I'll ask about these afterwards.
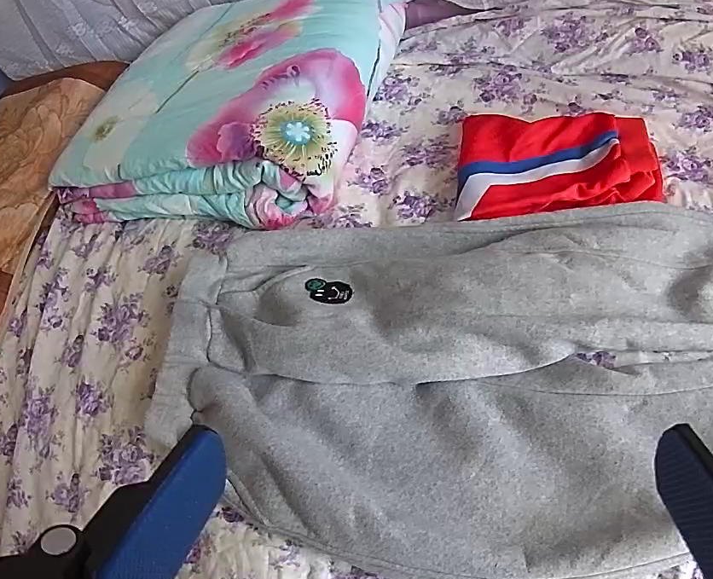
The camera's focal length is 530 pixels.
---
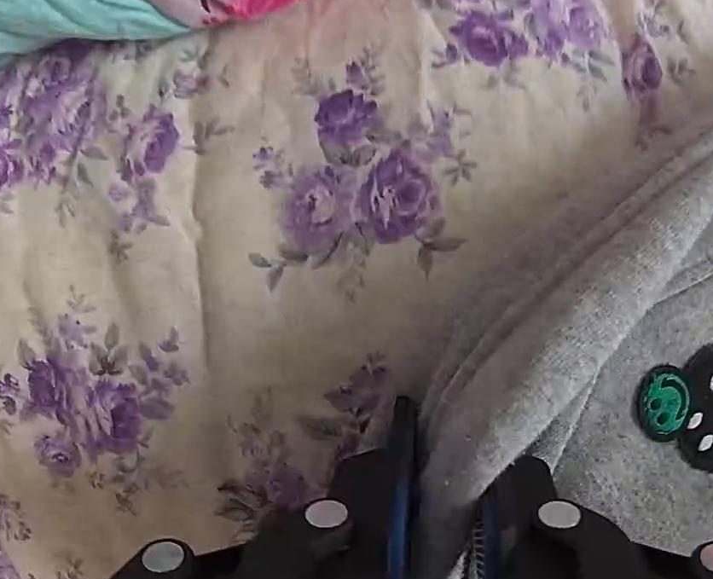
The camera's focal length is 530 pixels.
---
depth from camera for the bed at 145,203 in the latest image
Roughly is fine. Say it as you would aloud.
Five inches.

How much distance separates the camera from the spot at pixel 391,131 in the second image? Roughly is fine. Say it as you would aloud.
Five inches.

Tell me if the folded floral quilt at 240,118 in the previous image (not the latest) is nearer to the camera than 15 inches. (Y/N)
N.

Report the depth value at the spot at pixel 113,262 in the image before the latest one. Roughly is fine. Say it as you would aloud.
Twenty-four inches.

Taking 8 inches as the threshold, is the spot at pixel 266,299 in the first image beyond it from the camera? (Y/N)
Y.

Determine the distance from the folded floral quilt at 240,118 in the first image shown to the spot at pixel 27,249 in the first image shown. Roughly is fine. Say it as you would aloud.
Sixteen inches.

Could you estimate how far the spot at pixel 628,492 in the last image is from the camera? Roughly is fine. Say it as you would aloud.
Five inches.

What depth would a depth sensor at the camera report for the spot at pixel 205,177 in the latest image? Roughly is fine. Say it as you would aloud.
Five inches.

